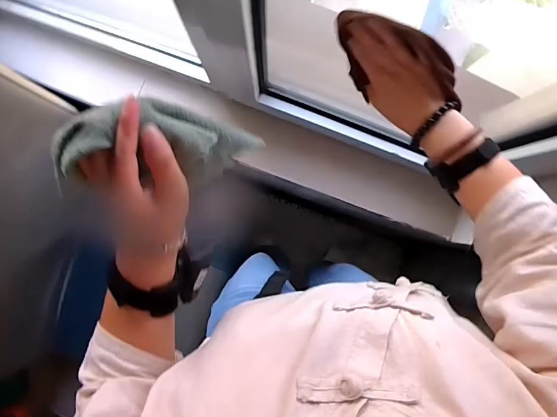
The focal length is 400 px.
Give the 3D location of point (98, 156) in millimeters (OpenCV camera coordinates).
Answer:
(-126, -32, 249)

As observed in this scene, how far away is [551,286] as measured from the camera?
24.9 centimetres

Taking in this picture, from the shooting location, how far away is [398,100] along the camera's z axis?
0.384 m

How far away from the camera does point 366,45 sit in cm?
36.7

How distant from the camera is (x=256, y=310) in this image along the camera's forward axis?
0.292 meters

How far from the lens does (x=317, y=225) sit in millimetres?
1211

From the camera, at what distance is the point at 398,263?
48.03 inches

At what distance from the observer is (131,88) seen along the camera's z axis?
0.801 metres

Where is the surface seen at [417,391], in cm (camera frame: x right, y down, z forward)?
(7.7, 11.3, 20.7)

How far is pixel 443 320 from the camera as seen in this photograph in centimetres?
26.0

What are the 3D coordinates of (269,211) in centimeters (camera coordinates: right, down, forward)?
(-2.7, 1.1, 122.5)

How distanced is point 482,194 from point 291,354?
246 mm

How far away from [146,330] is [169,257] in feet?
0.250

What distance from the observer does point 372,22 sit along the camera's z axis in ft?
1.120
